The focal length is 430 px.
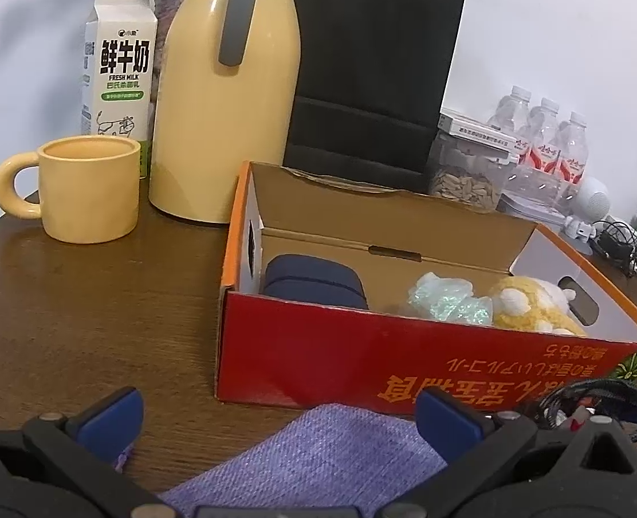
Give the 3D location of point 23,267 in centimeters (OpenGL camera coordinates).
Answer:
(-23.1, -0.3, -28.0)

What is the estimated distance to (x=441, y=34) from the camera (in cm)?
46.7

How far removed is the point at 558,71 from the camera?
23.67 inches

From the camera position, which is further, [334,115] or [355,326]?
[334,115]

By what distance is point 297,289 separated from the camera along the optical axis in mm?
266

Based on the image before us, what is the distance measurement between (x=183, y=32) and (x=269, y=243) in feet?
0.712

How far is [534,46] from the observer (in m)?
0.582

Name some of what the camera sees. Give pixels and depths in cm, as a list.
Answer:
- milk carton (122, 63): 41.2 cm
- yellow jug (225, 103): 36.1 cm
- open orange-red cardboard box (340, 361): 20.6 cm
- yellow mug (88, 189): 31.0 cm
- black paper bag (374, 74): 49.7 cm
- purple cloth (311, 458): 17.9 cm

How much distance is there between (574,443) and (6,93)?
32.21 inches

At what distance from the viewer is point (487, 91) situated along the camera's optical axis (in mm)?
619

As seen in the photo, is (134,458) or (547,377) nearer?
(134,458)

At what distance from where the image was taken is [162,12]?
433 mm

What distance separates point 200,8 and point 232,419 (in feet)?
1.119

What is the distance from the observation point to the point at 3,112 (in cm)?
55.9

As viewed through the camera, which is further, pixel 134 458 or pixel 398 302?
pixel 398 302

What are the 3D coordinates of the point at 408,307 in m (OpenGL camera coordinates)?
(0.060, -0.032, -0.282)

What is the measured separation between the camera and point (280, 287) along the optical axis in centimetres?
26.7

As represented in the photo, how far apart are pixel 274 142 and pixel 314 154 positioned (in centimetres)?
13.1
